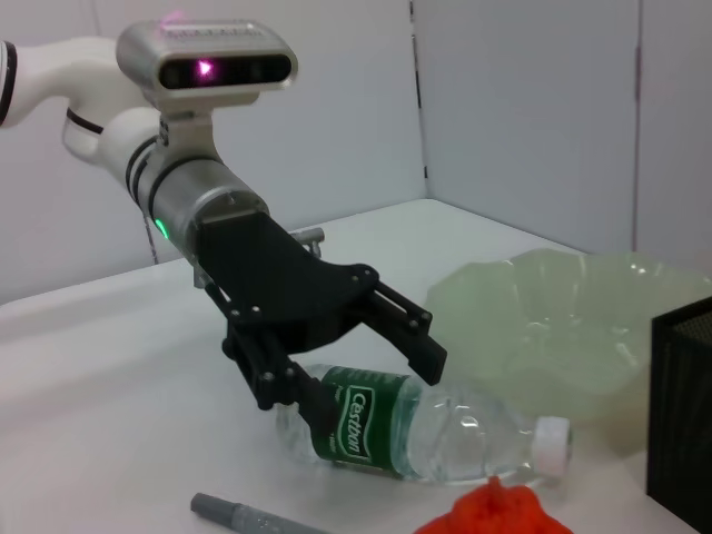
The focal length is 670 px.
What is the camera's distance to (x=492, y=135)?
82.1cm

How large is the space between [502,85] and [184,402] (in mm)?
499

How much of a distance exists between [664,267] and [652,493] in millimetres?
234

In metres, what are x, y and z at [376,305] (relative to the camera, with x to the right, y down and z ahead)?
(0.007, 0.019, 0.353)

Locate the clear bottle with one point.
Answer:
(423, 427)

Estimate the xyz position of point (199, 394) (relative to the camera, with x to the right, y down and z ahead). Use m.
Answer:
(-0.133, 0.102, 0.548)

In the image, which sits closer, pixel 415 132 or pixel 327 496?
pixel 327 496

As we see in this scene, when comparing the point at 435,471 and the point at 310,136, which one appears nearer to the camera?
the point at 435,471

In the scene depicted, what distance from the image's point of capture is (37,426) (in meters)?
0.533

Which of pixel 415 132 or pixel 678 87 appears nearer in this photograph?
pixel 678 87

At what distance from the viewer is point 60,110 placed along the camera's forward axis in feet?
2.553

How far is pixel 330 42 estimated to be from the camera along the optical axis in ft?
2.891

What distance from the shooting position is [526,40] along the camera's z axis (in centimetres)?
71.8

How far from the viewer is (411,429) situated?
0.394 meters

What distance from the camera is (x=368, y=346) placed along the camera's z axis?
59.0 centimetres

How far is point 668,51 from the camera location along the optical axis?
0.564 metres

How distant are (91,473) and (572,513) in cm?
31.5

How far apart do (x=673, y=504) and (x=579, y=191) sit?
0.409 metres
